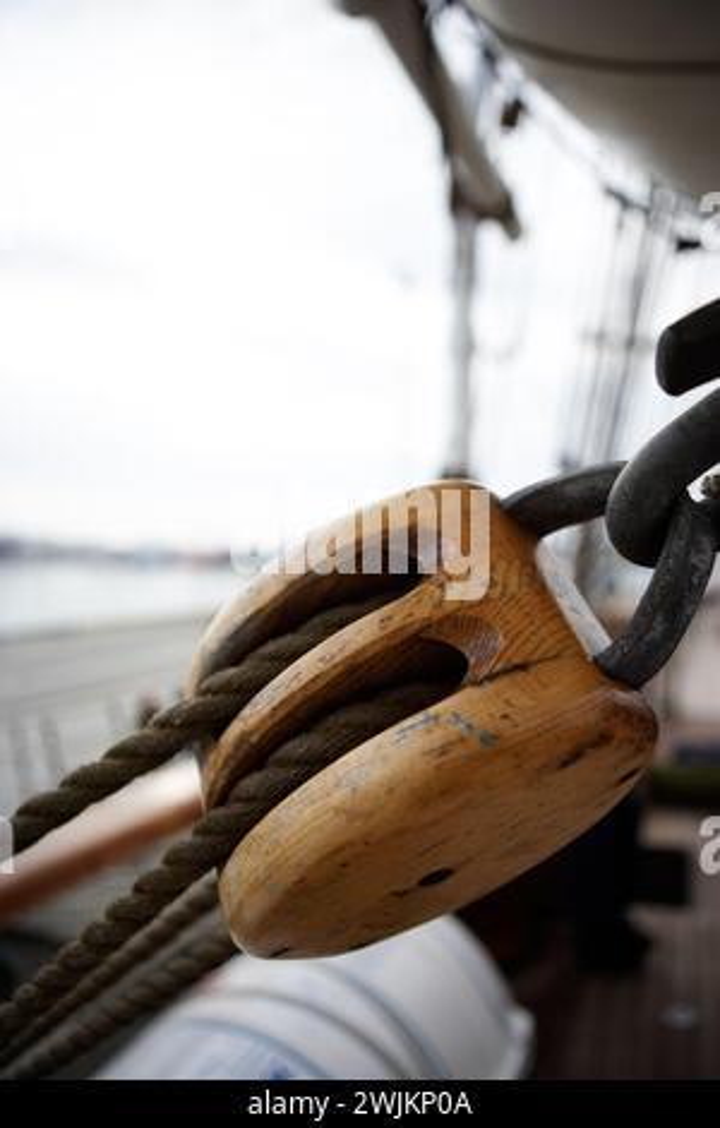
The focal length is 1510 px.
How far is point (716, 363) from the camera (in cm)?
56.1
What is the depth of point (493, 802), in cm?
59.5
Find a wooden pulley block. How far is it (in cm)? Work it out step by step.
Pixel: (440, 754)
Opposite edges: (272, 956), (541, 543)
Size in pixels = √((541 - 272)² + (956 - 543)²) = 493 px
Physical size ≈ 20.0 cm
Depth = focal length · physical size / size in pixels = 1510 · 20.0 / 493 = 61.3 cm
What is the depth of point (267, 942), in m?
0.633
